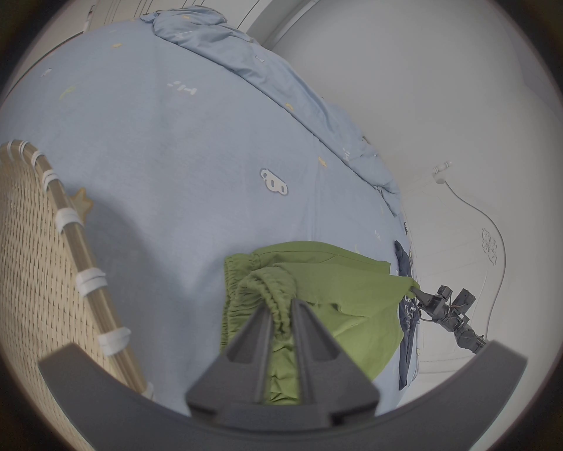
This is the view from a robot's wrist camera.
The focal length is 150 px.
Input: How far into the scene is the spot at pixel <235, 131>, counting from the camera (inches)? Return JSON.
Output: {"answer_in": 8.2}
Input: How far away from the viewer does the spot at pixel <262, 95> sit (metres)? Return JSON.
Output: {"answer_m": 0.303}
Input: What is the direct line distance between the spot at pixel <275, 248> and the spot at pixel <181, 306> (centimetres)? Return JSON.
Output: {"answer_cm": 11.3}
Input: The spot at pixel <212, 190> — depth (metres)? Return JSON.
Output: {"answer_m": 0.155}
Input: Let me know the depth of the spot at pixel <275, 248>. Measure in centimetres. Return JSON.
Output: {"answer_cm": 17.5}
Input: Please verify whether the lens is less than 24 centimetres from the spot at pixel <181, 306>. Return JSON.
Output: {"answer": true}
